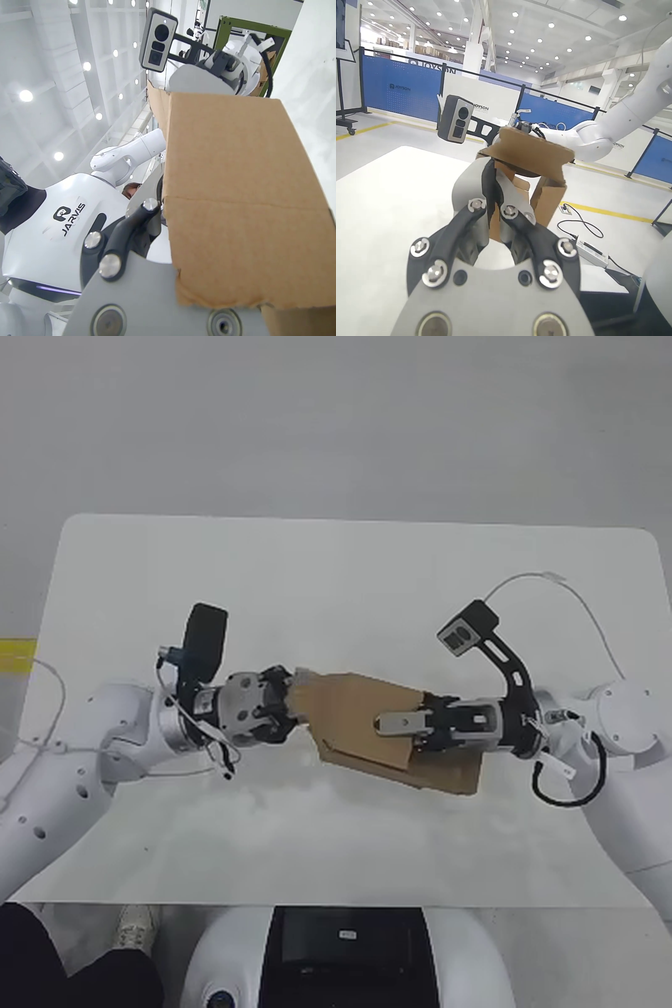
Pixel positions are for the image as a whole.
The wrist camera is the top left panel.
the camera and the carton at [245, 191] less than 0.11 m apart?
A: Yes B: No
A: Yes

From the camera's viewpoint, is the surface at [47, 84] closer in than the surface at [293, 250]?
A: Yes B: No
B: No

Which is nearest the camera out of the surface at [119, 181] and the surface at [90, 67]?
A: the surface at [119, 181] B: the surface at [90, 67]
A: the surface at [119, 181]

How far from the camera would you say the surface at [69, 32] is?
A: 1.73 m B: 7.78 m C: 3.67 m
C: 3.67 m

So how far is the carton at [245, 191] from the surface at [97, 27]?
A: 24.57 m B: 6.25 m C: 15.57 m D: 9.86 m
B: 6.25 m

